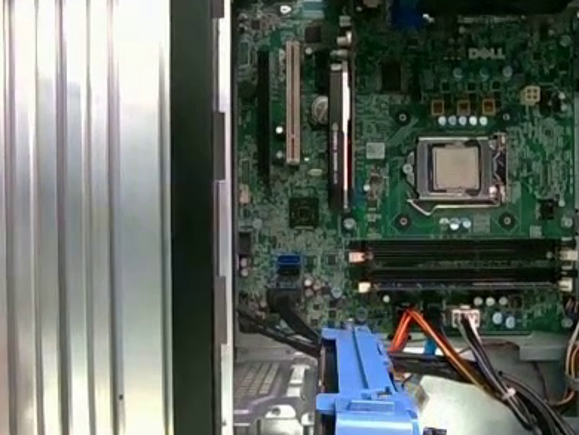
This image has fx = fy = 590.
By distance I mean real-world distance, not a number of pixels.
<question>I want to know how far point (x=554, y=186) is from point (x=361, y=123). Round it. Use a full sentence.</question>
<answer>The direct distance between point (x=554, y=186) and point (x=361, y=123) works out to 15 cm.</answer>
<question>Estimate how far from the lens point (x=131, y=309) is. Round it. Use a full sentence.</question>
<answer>Point (x=131, y=309) sits 45 cm from the camera.</answer>
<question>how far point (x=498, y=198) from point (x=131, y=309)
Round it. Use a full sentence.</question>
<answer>The straight-line distance between point (x=498, y=198) and point (x=131, y=309) is 28 cm.</answer>
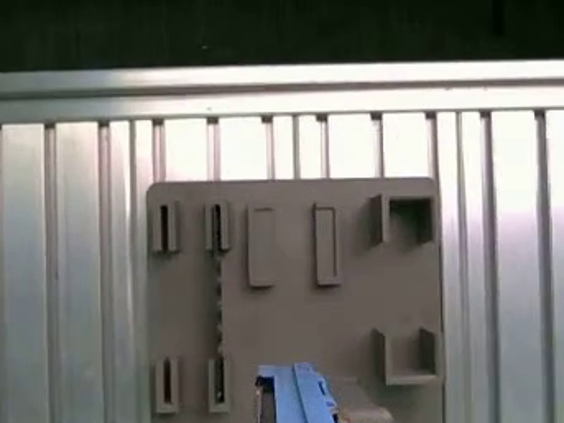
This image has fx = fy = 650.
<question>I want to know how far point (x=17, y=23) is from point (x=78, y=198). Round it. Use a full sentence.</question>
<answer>The direct distance between point (x=17, y=23) and point (x=78, y=198) works out to 101 cm.</answer>
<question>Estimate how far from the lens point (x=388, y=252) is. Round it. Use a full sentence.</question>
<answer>Point (x=388, y=252) sits 46 cm from the camera.</answer>
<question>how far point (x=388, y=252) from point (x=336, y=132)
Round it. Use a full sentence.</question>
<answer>The straight-line distance between point (x=388, y=252) and point (x=336, y=132) is 9 cm.</answer>
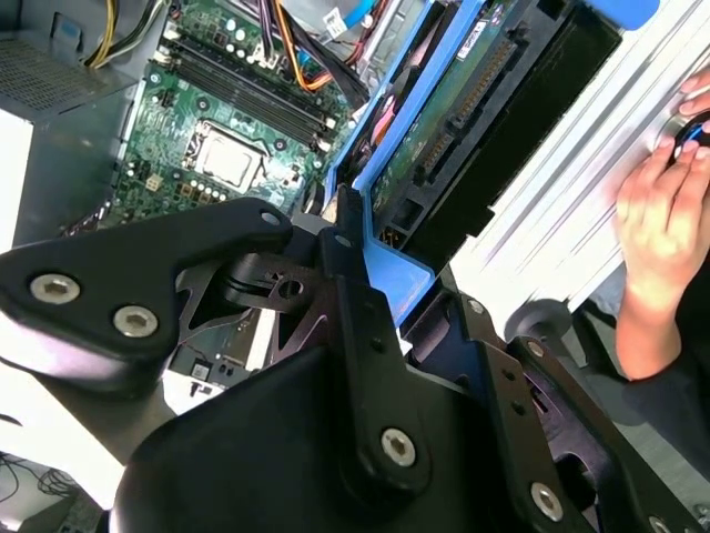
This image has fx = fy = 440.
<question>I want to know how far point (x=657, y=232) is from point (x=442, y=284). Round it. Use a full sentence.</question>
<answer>The direct distance between point (x=657, y=232) and point (x=442, y=284) works out to 39 cm.</answer>
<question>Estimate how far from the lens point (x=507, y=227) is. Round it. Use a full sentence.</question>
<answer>Point (x=507, y=227) sits 47 cm from the camera.</answer>
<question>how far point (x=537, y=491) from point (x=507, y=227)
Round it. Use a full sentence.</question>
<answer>The straight-line distance between point (x=537, y=491) and point (x=507, y=227) is 43 cm.</answer>
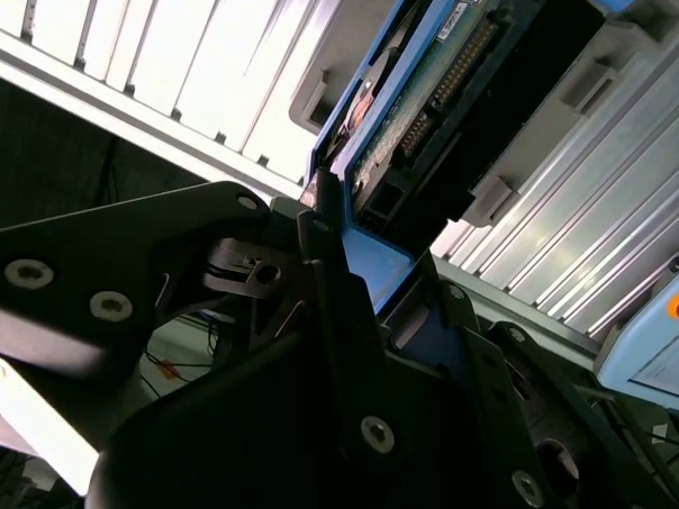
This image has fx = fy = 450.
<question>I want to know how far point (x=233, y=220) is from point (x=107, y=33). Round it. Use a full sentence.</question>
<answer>The direct distance between point (x=233, y=220) and point (x=107, y=33) works out to 32 cm.</answer>
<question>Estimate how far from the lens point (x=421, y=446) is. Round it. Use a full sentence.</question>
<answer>Point (x=421, y=446) sits 7 cm from the camera.</answer>
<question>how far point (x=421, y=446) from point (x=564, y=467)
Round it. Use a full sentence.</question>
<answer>The straight-line distance between point (x=421, y=446) and point (x=564, y=467) is 5 cm.</answer>
